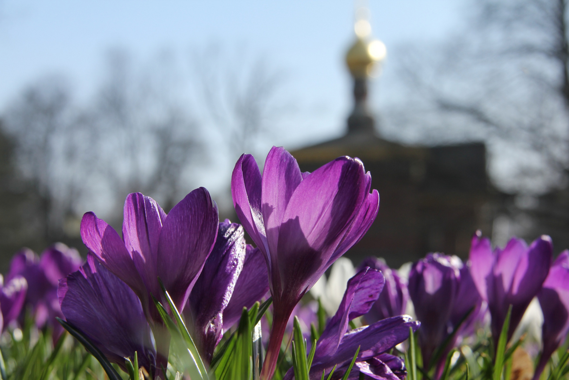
(1) Compute the norm of the vector from the cluster of crocus flowers @ [169, 260] to the crocus petal @ [318, 221].
Solution: 2.2 inches
(2) What is the distance between the spot at [204, 285] and the purple crocus flower @ [156, 249], measured point to point?
Solution: 0.9 inches
(3) what is distance of the purple crocus flower @ [156, 249] to the camera
Solution: 9.5 inches
